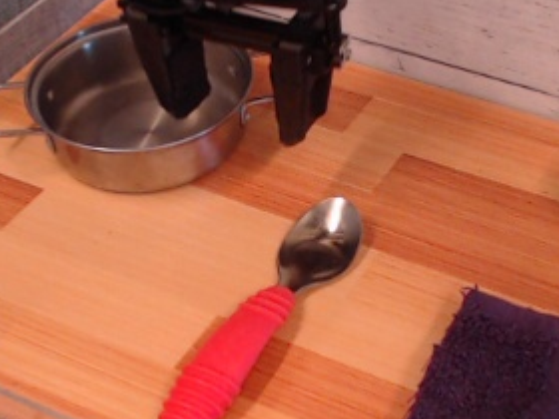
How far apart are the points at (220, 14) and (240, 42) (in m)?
0.014
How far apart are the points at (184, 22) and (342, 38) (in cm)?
6.7
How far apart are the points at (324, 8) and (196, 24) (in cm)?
6.2
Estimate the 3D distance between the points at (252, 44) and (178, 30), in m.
0.034
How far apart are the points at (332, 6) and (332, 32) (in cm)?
1.3
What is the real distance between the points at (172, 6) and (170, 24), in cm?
0.7
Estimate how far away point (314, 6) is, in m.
0.453
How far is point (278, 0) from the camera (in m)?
0.457
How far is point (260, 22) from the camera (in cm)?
47.9
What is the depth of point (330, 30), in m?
0.463
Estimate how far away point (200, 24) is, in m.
0.485
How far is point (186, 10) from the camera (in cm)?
48.6
